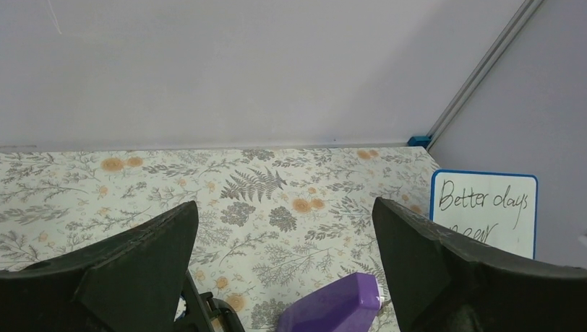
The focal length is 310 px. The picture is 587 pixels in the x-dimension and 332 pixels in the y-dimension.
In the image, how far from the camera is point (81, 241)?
476 mm

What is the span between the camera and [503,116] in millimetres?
823

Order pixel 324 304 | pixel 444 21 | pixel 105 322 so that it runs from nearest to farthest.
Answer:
pixel 105 322 → pixel 324 304 → pixel 444 21

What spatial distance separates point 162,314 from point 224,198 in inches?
20.82

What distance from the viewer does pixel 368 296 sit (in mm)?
330

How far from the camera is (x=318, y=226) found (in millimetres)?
635

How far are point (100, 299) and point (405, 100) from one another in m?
0.88

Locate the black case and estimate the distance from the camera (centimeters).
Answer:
(194, 317), 39.2 centimeters

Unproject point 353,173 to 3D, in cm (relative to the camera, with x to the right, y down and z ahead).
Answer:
(15.3, 1.9, 79.2)

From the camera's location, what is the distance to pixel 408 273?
4.48 inches

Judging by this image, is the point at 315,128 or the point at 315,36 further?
the point at 315,128

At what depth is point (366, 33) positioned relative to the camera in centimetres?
65.0

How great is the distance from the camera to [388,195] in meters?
0.77

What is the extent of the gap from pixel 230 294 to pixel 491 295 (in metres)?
0.47

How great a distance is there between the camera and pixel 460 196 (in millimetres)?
620

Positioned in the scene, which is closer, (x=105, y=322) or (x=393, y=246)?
(x=105, y=322)

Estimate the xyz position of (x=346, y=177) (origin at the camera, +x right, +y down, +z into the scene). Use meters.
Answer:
(0.132, 0.028, 0.774)

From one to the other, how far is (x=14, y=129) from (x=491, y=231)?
937 mm
